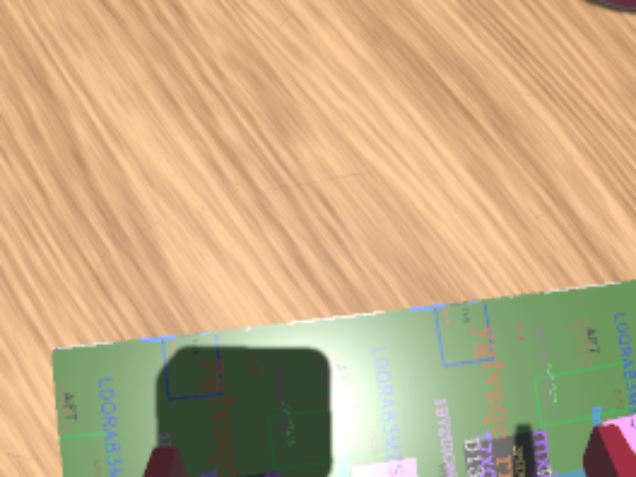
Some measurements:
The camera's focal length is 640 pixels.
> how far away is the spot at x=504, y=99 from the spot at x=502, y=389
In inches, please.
Looks like 4.0 in.
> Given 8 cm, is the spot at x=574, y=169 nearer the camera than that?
no
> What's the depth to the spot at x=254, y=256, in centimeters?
I'd say 18.5 cm.
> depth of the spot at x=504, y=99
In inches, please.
Close to 8.1 in.
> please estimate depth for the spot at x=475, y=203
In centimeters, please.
I'd say 19.4 cm.
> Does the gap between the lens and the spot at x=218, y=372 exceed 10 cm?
yes
